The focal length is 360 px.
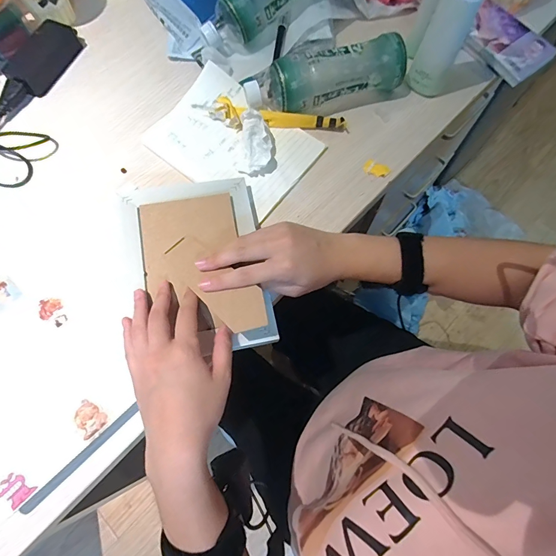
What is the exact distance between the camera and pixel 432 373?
0.988 feet

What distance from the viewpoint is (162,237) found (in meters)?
0.39

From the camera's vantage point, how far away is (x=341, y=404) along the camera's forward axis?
0.45m

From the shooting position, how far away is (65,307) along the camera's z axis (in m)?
0.38

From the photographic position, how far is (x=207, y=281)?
0.35m

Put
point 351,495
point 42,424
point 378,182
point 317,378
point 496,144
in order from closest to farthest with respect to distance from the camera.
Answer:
point 351,495
point 42,424
point 378,182
point 317,378
point 496,144

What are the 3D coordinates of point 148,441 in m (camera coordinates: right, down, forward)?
(-0.104, 0.131, 0.288)

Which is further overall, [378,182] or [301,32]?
[301,32]

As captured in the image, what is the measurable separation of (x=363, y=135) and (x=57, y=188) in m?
0.41

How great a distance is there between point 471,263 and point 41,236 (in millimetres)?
485

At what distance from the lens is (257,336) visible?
363 millimetres

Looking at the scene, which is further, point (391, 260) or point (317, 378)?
point (317, 378)

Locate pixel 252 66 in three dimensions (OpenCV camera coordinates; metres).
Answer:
(-0.036, -0.301, 0.507)

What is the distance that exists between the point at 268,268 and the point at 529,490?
24.1cm

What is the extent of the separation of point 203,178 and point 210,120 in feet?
0.29

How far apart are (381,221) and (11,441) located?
981mm

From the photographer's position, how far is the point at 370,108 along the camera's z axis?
19.21 inches

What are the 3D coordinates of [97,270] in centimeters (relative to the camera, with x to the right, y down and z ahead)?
(-19.7, -0.8, 39.1)

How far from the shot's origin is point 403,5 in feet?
1.78

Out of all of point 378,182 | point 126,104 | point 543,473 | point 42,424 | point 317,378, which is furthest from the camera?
point 317,378

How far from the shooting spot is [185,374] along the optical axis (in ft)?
0.97

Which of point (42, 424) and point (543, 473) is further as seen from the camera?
point (42, 424)
